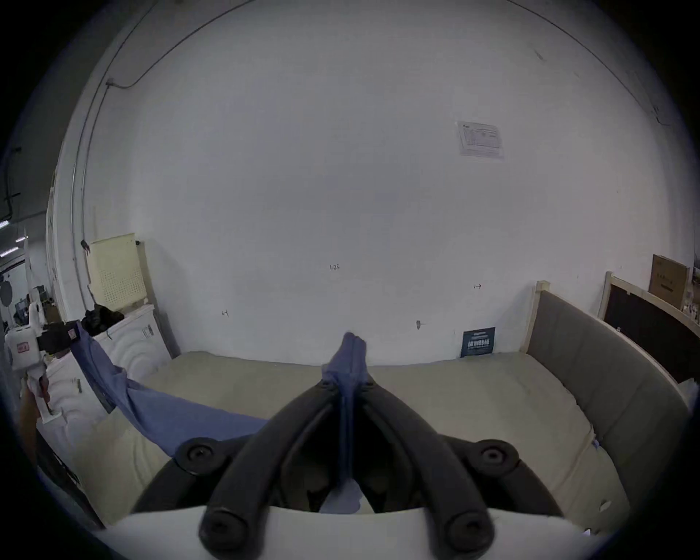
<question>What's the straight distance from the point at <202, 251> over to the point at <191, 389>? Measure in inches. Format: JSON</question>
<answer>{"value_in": 27.9}</answer>
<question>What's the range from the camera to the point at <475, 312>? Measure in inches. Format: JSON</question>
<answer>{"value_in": 32.7}</answer>
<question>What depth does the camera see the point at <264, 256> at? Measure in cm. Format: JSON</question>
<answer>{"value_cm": 87.2}</answer>
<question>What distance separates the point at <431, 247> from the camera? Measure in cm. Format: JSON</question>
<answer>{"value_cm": 78.3}</answer>
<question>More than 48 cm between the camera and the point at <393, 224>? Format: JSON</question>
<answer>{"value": true}</answer>
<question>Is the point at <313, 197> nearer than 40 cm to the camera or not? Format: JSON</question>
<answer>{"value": false}</answer>
